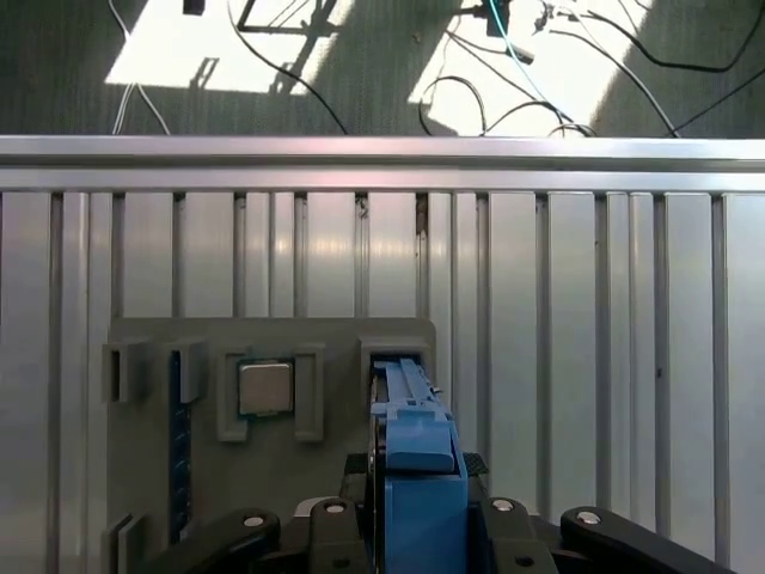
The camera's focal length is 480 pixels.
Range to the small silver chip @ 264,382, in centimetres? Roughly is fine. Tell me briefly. From the lens, the small silver chip @ 264,382 is about 29cm away.
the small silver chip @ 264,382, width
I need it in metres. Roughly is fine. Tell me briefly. The real width of the small silver chip @ 264,382 is roughly 0.03m.
